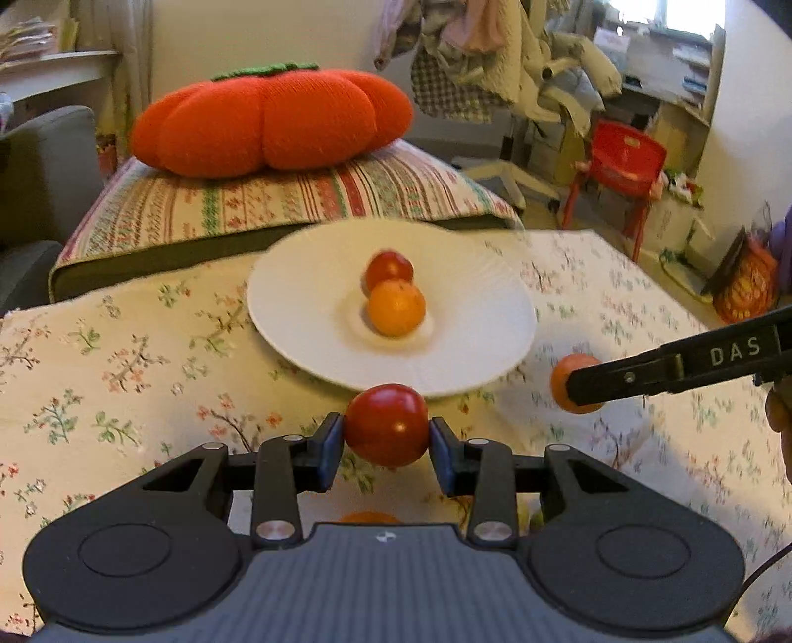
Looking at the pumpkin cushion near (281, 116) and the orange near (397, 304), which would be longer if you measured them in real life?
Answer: the pumpkin cushion
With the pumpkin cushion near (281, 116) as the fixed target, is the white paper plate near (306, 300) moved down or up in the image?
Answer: up
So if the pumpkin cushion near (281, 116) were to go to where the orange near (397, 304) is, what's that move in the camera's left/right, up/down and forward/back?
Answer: right: 108 millimetres, down: 191 millimetres, back: 44 millimetres
